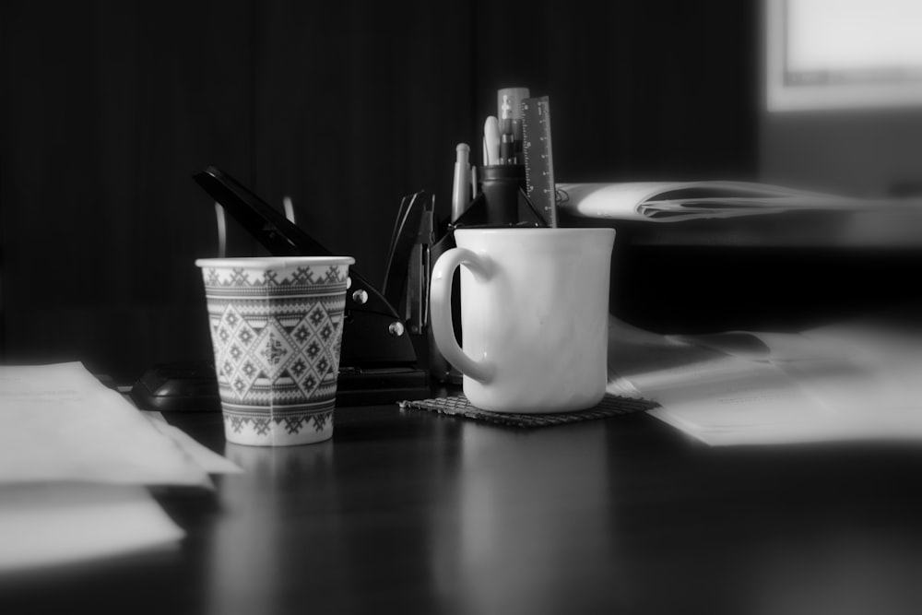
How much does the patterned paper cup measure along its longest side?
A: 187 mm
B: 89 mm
B: 89 mm
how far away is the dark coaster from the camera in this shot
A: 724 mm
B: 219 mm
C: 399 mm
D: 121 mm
A: 724 mm
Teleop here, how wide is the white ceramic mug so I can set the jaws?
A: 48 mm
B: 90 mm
B: 90 mm
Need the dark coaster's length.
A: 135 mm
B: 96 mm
A: 135 mm
